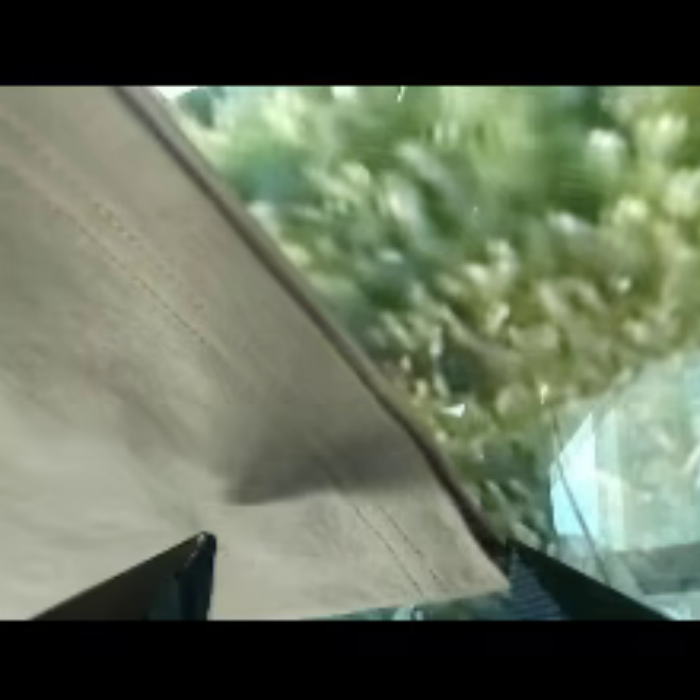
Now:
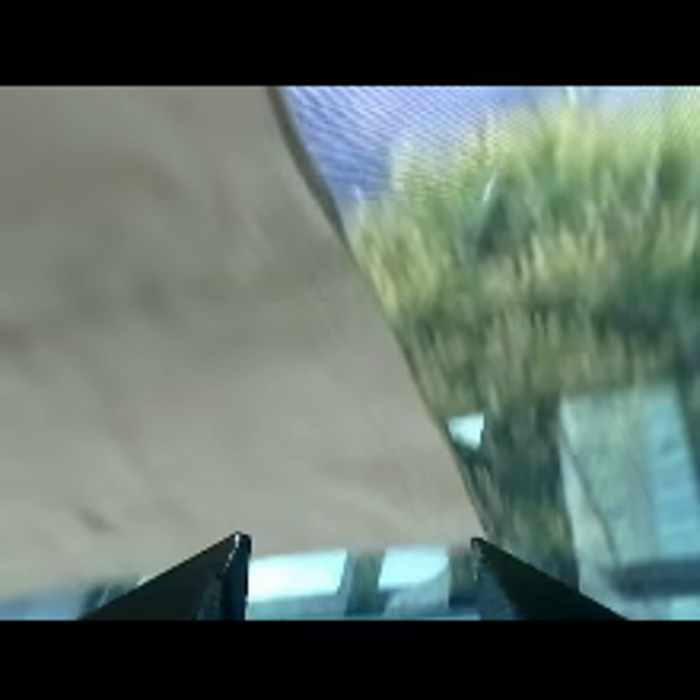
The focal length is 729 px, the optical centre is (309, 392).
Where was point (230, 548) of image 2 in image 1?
on the gripper
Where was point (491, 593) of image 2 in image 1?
on the gripper
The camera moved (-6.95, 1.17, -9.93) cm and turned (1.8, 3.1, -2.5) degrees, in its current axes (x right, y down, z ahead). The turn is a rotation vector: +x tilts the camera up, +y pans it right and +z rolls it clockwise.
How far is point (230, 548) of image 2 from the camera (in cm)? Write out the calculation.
Match in image 1: it moves with the camera, so can't triangulate
Estimated depth ~ 18.4 cm
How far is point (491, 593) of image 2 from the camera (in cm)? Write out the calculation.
Match in image 1: it moves with the camera, so can't triangulate
Estimated depth ~ 17.5 cm
